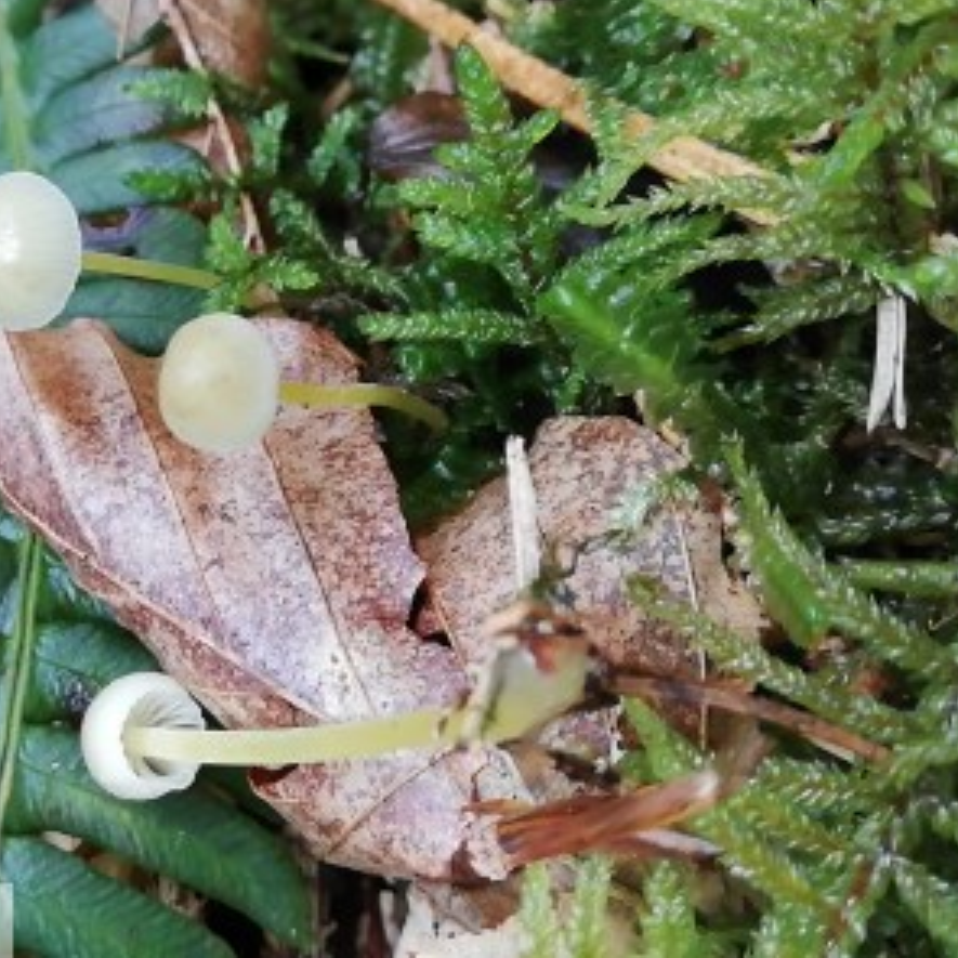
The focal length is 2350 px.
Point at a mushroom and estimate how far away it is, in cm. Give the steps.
Position in the image: (176, 732)
Endpoints: (86, 751), (579, 693)
Size in the image = sqrt((579 - 86)^2 + (751 - 693)^2) = 496 px
Actual size: about 3.8 cm
Depth = focal length * actual size / size in the image = 2350 * 3.8 / 496 = 18.0 cm
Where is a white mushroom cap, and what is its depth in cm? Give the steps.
Position in the image: (14, 251)
Endpoints: (11, 173), (17, 329)
Size in the image = sqrt((17 - 11)^2 + (329 - 173)^2) = 156 px
Actual size: about 1.2 cm
Depth = focal length * actual size / size in the image = 2350 * 1.2 / 156 = 18.1 cm
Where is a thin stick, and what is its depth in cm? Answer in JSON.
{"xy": [547, 79], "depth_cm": 20.1}
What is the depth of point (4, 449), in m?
0.19
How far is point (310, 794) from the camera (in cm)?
18.0
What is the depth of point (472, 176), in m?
0.19
